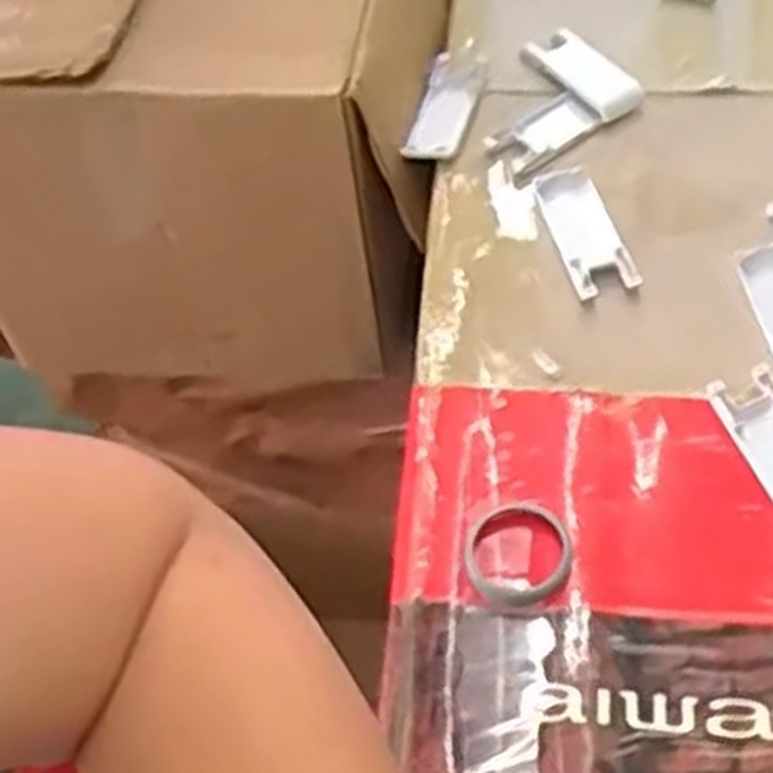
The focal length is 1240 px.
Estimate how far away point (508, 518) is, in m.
0.669
